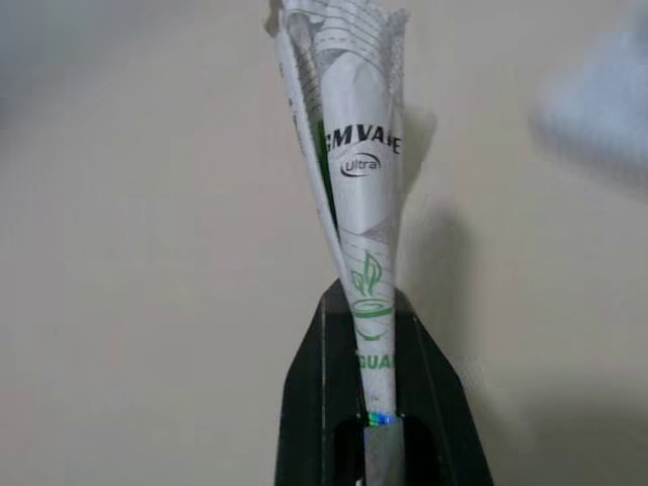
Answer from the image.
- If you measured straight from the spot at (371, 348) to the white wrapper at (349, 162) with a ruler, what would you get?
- approximately 3.6 centimeters
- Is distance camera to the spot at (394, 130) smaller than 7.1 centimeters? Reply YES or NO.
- NO
